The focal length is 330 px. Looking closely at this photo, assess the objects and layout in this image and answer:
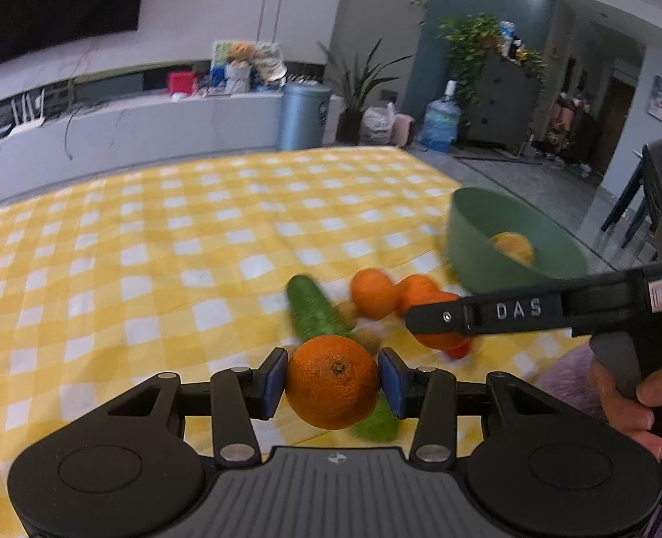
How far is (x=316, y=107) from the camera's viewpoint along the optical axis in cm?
154.8

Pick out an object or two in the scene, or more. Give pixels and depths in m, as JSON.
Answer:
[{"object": "yellow checked cloth", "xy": [157, 255], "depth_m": 0.321}]

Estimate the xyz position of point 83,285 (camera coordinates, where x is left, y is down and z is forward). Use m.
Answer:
(0.249, 0.016, 0.267)

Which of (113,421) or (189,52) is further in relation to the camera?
(189,52)

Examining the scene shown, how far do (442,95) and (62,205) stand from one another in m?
2.856

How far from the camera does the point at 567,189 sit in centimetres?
265.4

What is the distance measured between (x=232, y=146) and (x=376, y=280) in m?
1.634

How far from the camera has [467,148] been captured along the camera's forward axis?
8.993 feet

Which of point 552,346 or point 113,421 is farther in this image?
point 552,346

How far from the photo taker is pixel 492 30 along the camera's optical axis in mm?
2016

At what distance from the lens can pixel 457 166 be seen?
7.204 ft

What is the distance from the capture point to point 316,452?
0.060 metres

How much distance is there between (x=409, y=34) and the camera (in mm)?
1992

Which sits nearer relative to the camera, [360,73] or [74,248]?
[74,248]

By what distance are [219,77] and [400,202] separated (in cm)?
161.7

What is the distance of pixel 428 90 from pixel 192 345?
9.211ft

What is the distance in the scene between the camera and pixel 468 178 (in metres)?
2.038

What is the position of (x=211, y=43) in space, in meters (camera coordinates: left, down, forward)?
(0.668, -1.248, 1.448)
